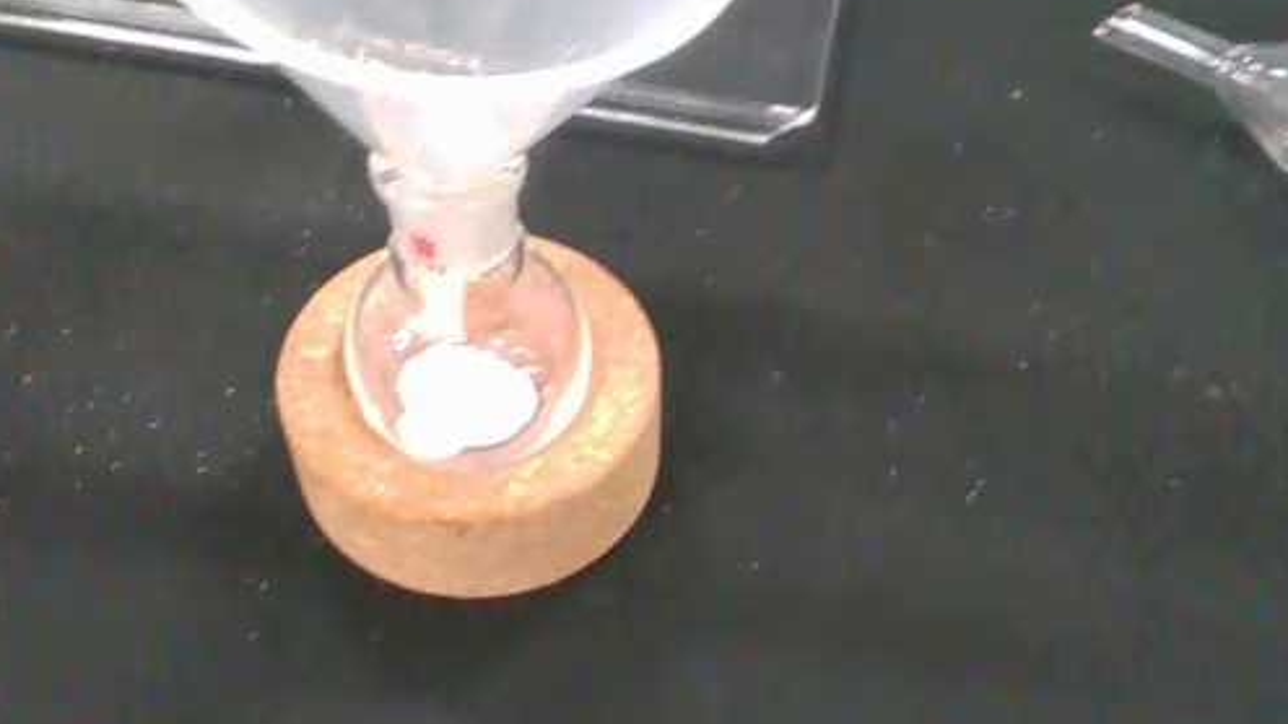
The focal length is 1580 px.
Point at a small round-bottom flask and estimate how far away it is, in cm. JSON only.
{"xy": [463, 330], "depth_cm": 30.4}
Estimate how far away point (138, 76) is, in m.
0.417
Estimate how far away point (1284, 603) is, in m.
0.340
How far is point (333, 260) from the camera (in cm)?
38.4
